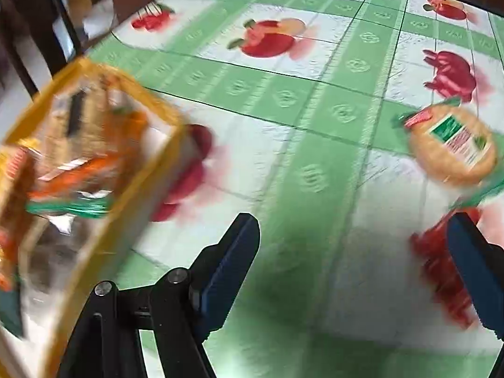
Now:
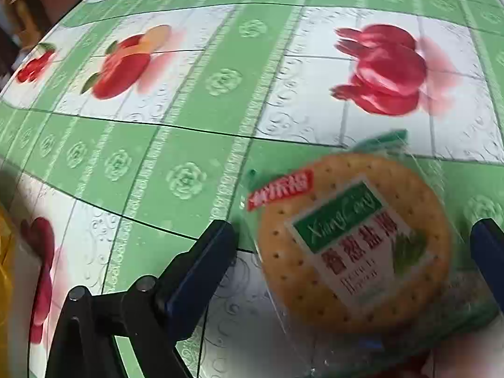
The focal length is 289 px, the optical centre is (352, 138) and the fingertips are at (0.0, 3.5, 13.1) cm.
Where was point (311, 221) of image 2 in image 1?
[438, 130]
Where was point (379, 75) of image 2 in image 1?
[449, 80]
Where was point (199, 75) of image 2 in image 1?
[340, 58]
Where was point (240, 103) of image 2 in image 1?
[372, 79]
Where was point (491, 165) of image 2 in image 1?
out of view
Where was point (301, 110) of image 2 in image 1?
[409, 90]
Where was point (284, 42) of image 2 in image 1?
[392, 51]
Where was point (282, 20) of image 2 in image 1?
[388, 36]
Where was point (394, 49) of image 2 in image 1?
[458, 67]
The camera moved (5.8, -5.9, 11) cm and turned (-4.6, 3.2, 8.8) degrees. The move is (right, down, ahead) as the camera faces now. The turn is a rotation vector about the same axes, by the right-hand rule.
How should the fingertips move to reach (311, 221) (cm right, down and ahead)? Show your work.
Same point in image 1: (438, 130)
Lens distortion: small
Corrected for the turn = (438, 130) rotated by (4.6, -3.2, -8.8) degrees = (417, 95)
Parallax in y = 95 − 221 = -126 px
Pixels from centre = 95 − 138 = -43 px
Depth = (focal length × move down − pixels from centre × move ahead) / parallax = (289 × (-5.9) − (-43) × 11) / (-126) = (-1705.1 − (-473)) / (-126) = -1232.1 / (-126) = 9.8 cm
Right of the camera = (x − centre x) × depth / focal length = (311 − 352) × 9.8 / 289 = -1.4 cm
Down from the camera = (y − centre y) × depth / focal length = (221 − 138) × 9.8 / 289 = 2.8 cm
Offset = (right, down, depth) − fingertips = (-1.4, 2.8, 9.8) − (0.0, 3.5, 13.1) = (-1.4, -0.7, -3.3) cm
Would closing now pinch that exact spot? maybe
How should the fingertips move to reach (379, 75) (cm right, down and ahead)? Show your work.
Same point in image 1: (449, 80)
Lens distortion: too large to triangulate
Depth by eye ≈ 17.5 cm
Right of the camera = (x − centre x) × depth / focal length = (379 − 352) × 17.5 / 289 = 1.6 cm
Down from the camera = (y − centre y) × depth / focal length = (75 − 138) × 17.5 / 289 = -3.8 cm
Offset = (right, down, depth) − fingertips = (1.6, -3.8, 17.5) − (0.0, 3.5, 13.1) = (1.6, -7.3, 4.4) cm
Would closing now pinch that exact spot? no
